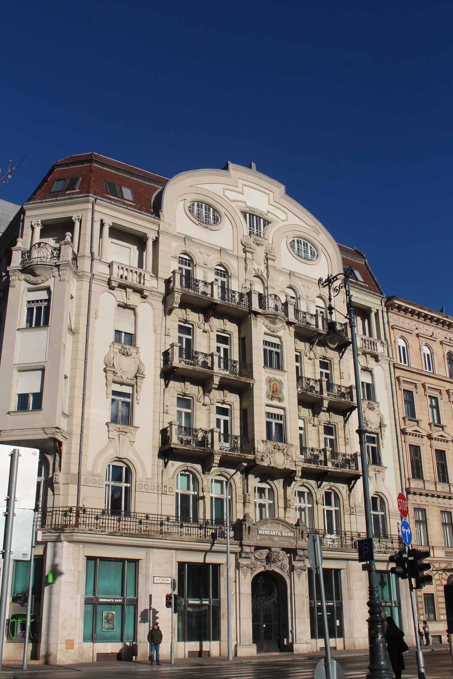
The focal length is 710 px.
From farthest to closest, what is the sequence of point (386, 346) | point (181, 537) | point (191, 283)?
point (386, 346), point (191, 283), point (181, 537)

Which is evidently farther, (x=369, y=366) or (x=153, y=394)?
(x=369, y=366)

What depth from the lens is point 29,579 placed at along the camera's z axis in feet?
88.1

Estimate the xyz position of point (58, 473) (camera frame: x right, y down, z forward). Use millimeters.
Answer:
(-7337, 5860, 30846)

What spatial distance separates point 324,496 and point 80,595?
15747mm

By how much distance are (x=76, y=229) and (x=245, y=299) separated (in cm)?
1004

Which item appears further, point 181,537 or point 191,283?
point 191,283

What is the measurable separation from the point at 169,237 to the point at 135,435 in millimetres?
11324

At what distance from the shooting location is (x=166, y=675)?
2242 centimetres

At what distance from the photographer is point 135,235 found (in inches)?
1498

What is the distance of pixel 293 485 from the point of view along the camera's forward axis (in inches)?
1481

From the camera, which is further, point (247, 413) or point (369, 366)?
point (369, 366)

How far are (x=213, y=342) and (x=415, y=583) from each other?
74.0ft

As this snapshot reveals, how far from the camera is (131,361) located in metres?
34.7

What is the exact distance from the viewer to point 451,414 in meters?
47.9

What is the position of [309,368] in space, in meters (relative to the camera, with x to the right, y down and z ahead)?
(4.93, 1.73, 41.76)

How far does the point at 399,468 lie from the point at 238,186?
1976cm

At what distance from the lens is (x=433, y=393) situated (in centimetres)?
4752

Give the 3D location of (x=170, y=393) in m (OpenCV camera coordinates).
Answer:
(-2.82, 2.72, 35.65)

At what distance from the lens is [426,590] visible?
1635 inches

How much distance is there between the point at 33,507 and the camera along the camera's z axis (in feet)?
30.2

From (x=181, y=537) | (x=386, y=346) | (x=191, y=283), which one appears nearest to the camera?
(x=181, y=537)

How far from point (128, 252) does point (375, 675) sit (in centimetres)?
2584
